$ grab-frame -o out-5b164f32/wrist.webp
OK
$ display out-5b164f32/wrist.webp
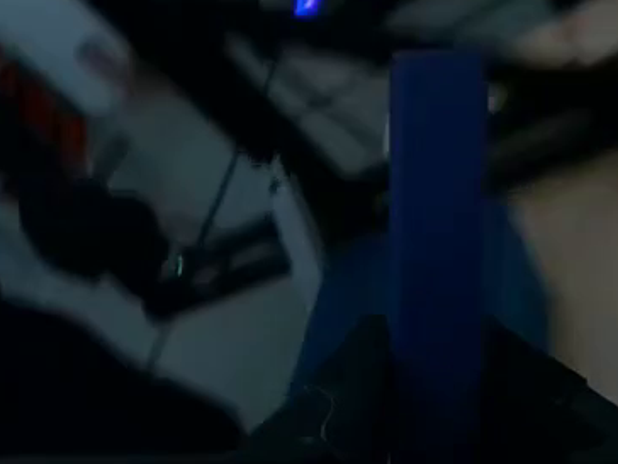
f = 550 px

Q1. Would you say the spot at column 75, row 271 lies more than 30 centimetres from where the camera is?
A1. Yes

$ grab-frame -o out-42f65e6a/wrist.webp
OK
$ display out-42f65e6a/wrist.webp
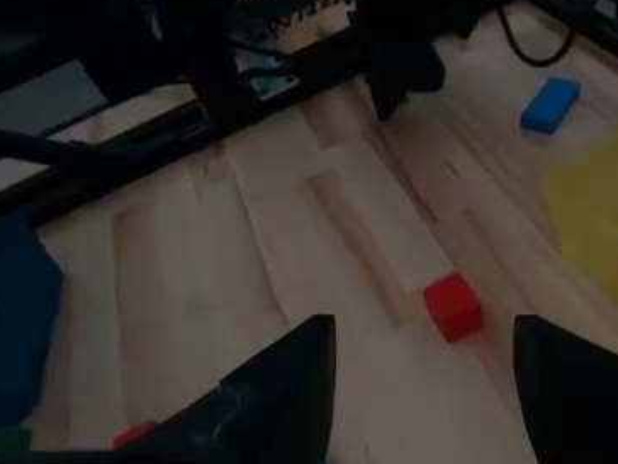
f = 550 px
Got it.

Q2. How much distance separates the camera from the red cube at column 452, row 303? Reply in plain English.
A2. From where the picture was taken, the red cube at column 452, row 303 is about 36.0 centimetres away.

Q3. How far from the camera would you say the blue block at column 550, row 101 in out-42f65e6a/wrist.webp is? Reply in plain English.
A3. Measured from the camera, the blue block at column 550, row 101 in out-42f65e6a/wrist.webp is 47.6 centimetres away.

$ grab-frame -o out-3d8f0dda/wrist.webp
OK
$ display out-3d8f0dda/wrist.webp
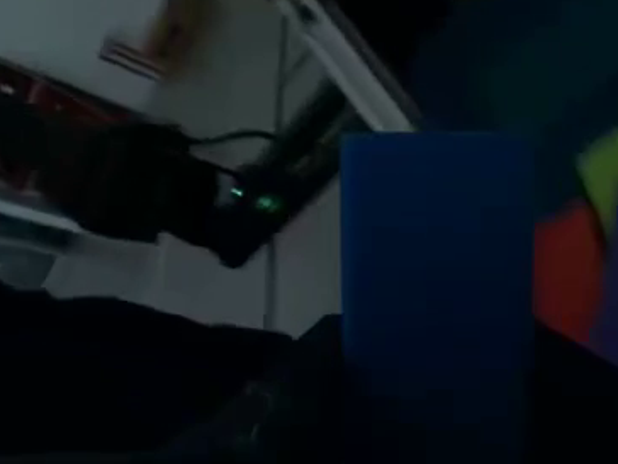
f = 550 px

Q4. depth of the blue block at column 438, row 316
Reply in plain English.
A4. From the viewpoint of this photo, the blue block at column 438, row 316 is 8.4 centimetres away.

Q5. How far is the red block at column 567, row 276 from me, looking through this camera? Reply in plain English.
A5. Seen from the camera, the red block at column 567, row 276 lies at a depth of 18.2 centimetres.

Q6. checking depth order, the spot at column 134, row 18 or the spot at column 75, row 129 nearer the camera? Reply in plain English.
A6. From the camera's viewpoint, the closer of the spot at column 134, row 18 and the spot at column 75, row 129 is the spot at column 75, row 129.

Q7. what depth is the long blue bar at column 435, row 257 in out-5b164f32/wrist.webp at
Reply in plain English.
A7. The distance from the camera to the long blue bar at column 435, row 257 in out-5b164f32/wrist.webp is 8.0 centimetres.

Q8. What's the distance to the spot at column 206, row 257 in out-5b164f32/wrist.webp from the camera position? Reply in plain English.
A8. Seen from the camera, the spot at column 206, row 257 in out-5b164f32/wrist.webp lies at a depth of 58.7 centimetres.

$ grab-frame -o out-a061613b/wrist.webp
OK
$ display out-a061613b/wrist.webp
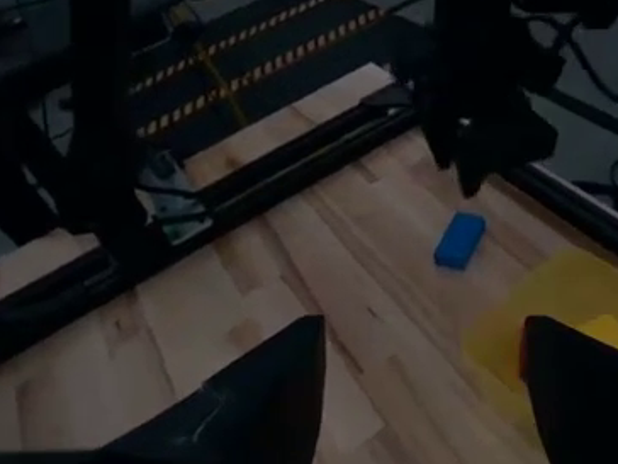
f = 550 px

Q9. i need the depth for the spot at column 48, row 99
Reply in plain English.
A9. In camera coordinates, the spot at column 48, row 99 has a depth of 83.9 centimetres.

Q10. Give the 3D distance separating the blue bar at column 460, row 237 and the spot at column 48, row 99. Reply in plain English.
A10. A string stretched from the blue bar at column 460, row 237 to the spot at column 48, row 99 would measure 63.7 centimetres.

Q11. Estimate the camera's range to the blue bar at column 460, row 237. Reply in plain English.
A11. The range from the camera to the blue bar at column 460, row 237 is 51.2 centimetres.

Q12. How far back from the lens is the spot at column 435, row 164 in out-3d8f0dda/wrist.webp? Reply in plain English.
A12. The estimated depth of the spot at column 435, row 164 in out-3d8f0dda/wrist.webp from the camera is 8.3 centimetres.

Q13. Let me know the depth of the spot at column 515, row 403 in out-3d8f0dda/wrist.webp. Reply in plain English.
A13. The spot at column 515, row 403 in out-3d8f0dda/wrist.webp lies at roughly 8.4 centimetres from the camera.

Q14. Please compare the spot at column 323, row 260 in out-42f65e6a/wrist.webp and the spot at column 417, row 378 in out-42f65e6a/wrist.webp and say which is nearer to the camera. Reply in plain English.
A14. Depth-wise, of the spot at column 323, row 260 in out-42f65e6a/wrist.webp and the spot at column 417, row 378 in out-42f65e6a/wrist.webp, the nearer is the spot at column 417, row 378 in out-42f65e6a/wrist.webp.

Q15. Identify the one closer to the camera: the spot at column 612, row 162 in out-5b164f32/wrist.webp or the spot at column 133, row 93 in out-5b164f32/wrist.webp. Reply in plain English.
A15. When the spot at column 612, row 162 in out-5b164f32/wrist.webp and the spot at column 133, row 93 in out-5b164f32/wrist.webp are compared by distance to the camera, the closer is the spot at column 612, row 162 in out-5b164f32/wrist.webp.

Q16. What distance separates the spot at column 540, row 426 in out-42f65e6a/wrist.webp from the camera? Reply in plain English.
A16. The range from the camera to the spot at column 540, row 426 in out-42f65e6a/wrist.webp is 8.8 centimetres.

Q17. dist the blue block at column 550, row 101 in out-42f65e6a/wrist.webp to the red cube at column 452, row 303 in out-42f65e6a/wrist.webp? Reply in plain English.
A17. The estimated distance from the red cube at column 452, row 303 in out-42f65e6a/wrist.webp to the blue block at column 550, row 101 in out-42f65e6a/wrist.webp is 23.5 centimetres.

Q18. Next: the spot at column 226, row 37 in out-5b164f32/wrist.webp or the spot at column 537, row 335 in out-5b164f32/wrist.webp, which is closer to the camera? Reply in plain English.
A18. From the camera's viewpoint, the closer of the spot at column 226, row 37 in out-5b164f32/wrist.webp and the spot at column 537, row 335 in out-5b164f32/wrist.webp is the spot at column 537, row 335 in out-5b164f32/wrist.webp.

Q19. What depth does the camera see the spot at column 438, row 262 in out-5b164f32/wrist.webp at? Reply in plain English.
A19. The z-distance from the camera to the spot at column 438, row 262 in out-5b164f32/wrist.webp is 8.0 centimetres.

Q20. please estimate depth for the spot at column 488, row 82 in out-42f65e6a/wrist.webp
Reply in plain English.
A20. The distance between the lens and the spot at column 488, row 82 in out-42f65e6a/wrist.webp is 54.8 centimetres.

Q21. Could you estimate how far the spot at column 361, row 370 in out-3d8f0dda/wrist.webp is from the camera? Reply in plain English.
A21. The image puts the spot at column 361, row 370 in out-3d8f0dda/wrist.webp at a depth of 8.6 centimetres.

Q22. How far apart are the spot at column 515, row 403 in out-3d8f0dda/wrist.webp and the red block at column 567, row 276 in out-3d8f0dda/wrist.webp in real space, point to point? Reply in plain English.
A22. The distance of the spot at column 515, row 403 in out-3d8f0dda/wrist.webp from the red block at column 567, row 276 in out-3d8f0dda/wrist.webp is about 11.5 centimetres.

